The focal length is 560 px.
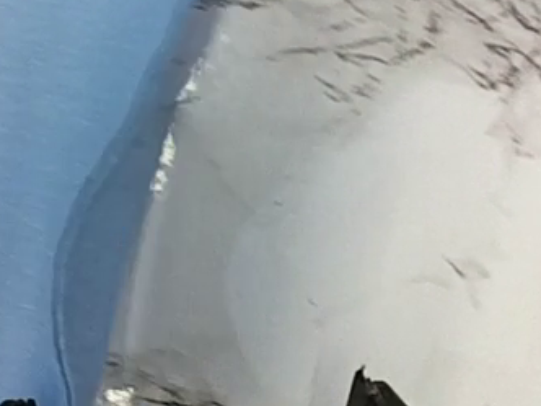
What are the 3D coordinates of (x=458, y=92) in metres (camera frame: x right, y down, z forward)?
(0.049, -0.027, 0.137)

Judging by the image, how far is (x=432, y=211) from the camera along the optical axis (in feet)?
0.46

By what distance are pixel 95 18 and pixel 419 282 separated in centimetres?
10.5

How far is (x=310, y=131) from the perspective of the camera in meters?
0.13

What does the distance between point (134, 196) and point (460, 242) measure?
0.275 feet

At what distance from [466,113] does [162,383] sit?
10.4cm

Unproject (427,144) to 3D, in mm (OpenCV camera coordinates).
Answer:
(40, -14, 138)

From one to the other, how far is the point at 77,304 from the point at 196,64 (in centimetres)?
6.6

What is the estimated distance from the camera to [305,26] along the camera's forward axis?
0.429ft

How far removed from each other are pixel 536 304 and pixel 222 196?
0.09m

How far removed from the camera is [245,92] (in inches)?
5.16

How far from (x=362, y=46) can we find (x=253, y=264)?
0.06 metres

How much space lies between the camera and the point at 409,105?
0.447ft

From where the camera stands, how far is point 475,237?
143 millimetres

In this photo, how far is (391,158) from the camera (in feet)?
0.45

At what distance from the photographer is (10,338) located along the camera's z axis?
0.13 meters

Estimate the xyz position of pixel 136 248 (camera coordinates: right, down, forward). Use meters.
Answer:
(-0.032, 0.011, 0.133)

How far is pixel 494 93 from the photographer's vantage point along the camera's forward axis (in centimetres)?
13.9
